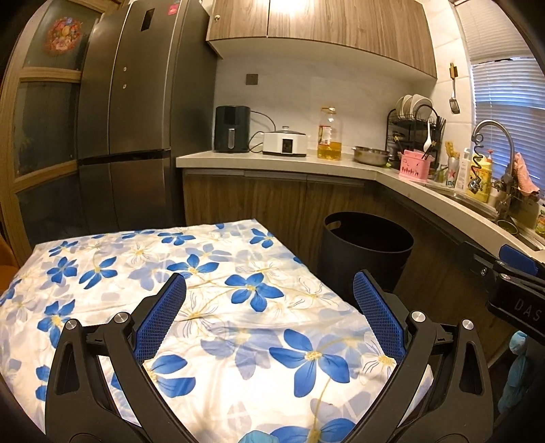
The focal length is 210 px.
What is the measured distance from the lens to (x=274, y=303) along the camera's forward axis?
310 mm

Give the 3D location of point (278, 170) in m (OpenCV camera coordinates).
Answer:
(0.040, -0.211, 0.937)

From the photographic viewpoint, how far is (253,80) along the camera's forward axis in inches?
49.27

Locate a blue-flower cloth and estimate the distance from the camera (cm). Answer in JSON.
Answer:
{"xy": [211, 307], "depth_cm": 28.4}

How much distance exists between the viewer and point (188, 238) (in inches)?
19.63

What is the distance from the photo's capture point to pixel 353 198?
962 mm

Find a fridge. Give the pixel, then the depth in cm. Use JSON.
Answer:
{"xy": [126, 112], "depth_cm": 71.5}

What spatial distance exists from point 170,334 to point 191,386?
0.08m

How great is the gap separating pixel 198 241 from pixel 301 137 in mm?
891

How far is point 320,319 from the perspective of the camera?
0.28 meters

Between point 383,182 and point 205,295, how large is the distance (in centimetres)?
82.7

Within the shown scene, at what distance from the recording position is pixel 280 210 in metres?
1.00

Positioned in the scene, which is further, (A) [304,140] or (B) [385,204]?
(A) [304,140]

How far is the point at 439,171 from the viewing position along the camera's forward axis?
0.94 meters

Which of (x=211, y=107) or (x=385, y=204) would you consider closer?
(x=385, y=204)

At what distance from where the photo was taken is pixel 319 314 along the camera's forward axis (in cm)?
29.1

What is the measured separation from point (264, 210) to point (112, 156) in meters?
0.85

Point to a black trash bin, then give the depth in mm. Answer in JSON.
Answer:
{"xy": [366, 252], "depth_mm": 344}

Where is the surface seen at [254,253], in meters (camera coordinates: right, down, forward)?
(-0.035, 0.084, 0.473)

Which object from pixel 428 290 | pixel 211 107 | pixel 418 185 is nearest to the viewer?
pixel 428 290
